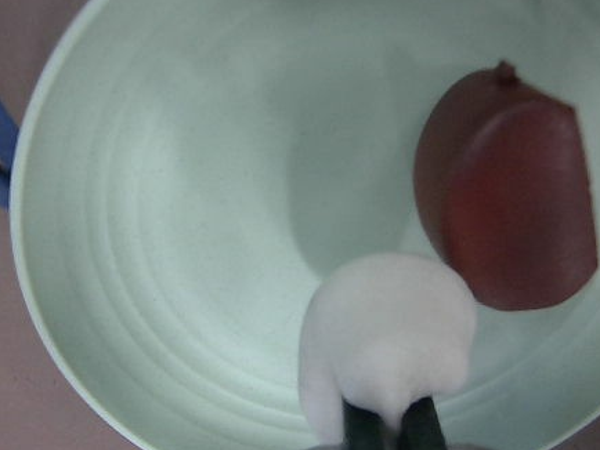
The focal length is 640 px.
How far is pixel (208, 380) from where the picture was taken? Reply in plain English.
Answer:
The depth of pixel (208, 380) is 8.7 inches.
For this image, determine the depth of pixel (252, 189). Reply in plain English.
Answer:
From where the picture was taken, pixel (252, 189) is about 7.5 inches away.
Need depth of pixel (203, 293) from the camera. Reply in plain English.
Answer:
Pixel (203, 293) has a depth from the camera of 8.2 inches.
